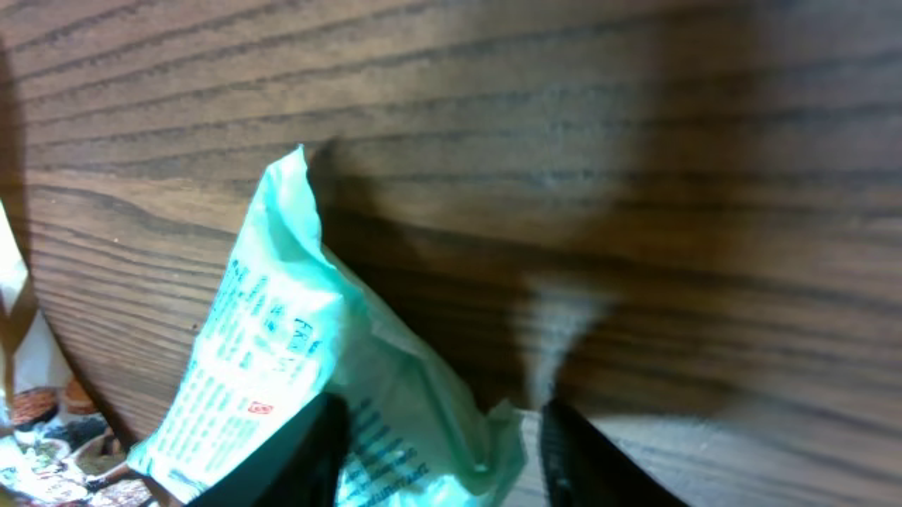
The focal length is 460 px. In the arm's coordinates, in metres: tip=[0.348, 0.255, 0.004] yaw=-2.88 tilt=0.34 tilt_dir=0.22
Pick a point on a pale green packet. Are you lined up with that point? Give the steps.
Pale green packet: at (302, 335)
Spot straight below the gripper: (446, 419)
Error right in the picture ≈ -0.029 m
Error up in the picture ≈ 0.017 m
Picture right, in the arm's axes = (cos(yaw), sin(yaw)) = (cos(-2.88), sin(-2.88)) = (-0.966, -0.259)
Picture up, in the arm's axes = (-sin(yaw), cos(yaw)) = (0.259, -0.966)
Move = error right · picture right + error up · picture up = -0.029 · (-0.966, -0.259) + 0.017 · (0.259, -0.966) = (0.032, -0.009) m
Goal = tip + move = (0.348, 0.255) + (0.032, -0.009) = (0.380, 0.246) m
Distance to move = √(0.032² + (-0.009)²) = 0.033 m
Lined up (within 0.02 m)? 0.033 ≥ 0.02, so no
